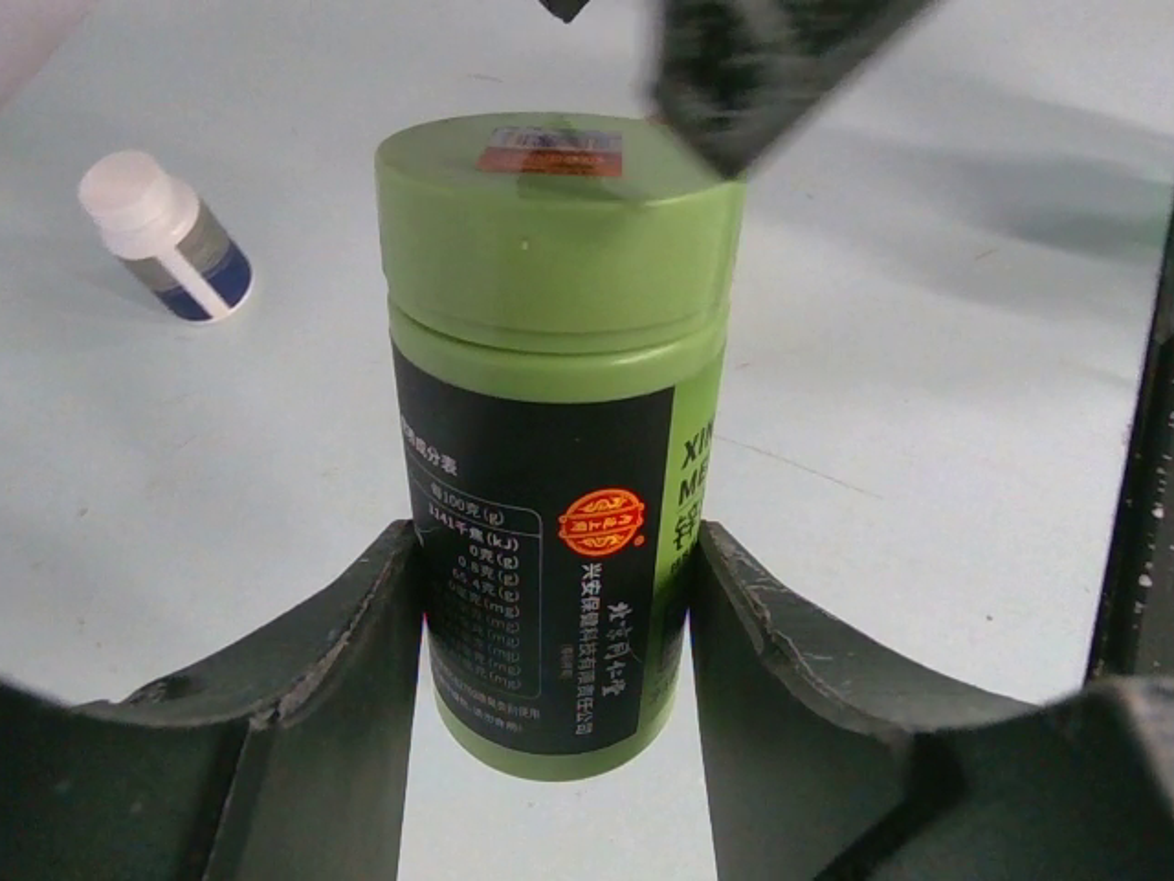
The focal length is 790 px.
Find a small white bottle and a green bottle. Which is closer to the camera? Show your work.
Small white bottle: pixel (162, 234), depth ≈ 37.6 cm
Green bottle: pixel (556, 219), depth ≈ 8.7 cm
Compare the depths: 8.7 < 37.6
Closer to the camera: green bottle
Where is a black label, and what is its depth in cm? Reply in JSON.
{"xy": [534, 476], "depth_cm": 10.7}
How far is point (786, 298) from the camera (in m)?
0.403
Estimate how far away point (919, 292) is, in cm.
39.7
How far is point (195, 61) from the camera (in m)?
0.533
